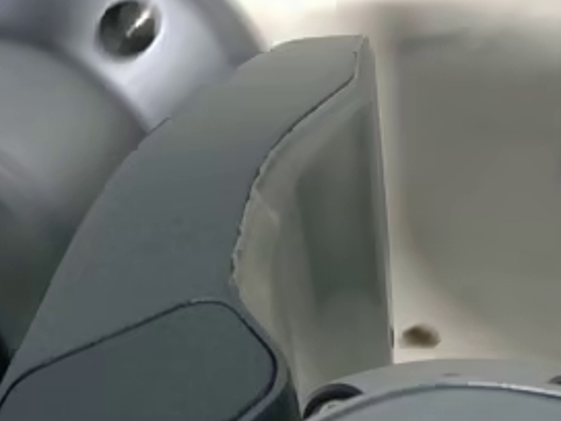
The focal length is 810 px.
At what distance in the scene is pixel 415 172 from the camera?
7.37 inches

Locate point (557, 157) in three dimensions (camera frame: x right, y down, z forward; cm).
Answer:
(6.1, -1.1, 17.2)

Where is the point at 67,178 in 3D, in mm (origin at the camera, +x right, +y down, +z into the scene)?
(-39, -6, 155)

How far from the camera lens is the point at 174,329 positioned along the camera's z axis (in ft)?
0.253

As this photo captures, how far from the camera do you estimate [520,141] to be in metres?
0.173

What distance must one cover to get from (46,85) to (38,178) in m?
0.023

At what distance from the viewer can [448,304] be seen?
210 mm

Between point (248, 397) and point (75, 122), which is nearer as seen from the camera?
point (248, 397)

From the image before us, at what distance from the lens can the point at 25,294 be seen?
141 millimetres

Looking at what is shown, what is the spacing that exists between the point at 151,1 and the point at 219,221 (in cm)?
9.3

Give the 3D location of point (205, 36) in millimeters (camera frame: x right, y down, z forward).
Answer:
(-16, -37, 170)

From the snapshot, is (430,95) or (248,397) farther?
(430,95)

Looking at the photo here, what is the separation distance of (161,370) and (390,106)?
0.116 metres

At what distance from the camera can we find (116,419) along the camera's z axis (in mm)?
71

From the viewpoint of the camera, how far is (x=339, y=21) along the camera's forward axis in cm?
16.9

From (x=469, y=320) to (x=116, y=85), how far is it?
10.8 centimetres

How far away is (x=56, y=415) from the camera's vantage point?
0.073 meters

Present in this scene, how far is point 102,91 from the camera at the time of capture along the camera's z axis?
0.169 meters

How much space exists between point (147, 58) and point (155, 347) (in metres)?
0.105

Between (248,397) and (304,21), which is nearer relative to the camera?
(248,397)
